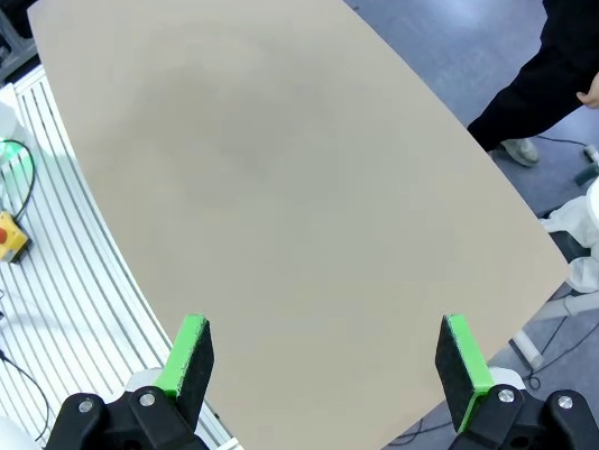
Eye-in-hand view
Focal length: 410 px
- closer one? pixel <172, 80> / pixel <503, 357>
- Pixel <172, 80>.
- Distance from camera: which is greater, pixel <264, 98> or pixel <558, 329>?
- Pixel <558, 329>.
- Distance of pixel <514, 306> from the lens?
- 22.9 in.
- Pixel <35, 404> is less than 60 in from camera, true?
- Yes.
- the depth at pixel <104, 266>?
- 28.7 in.
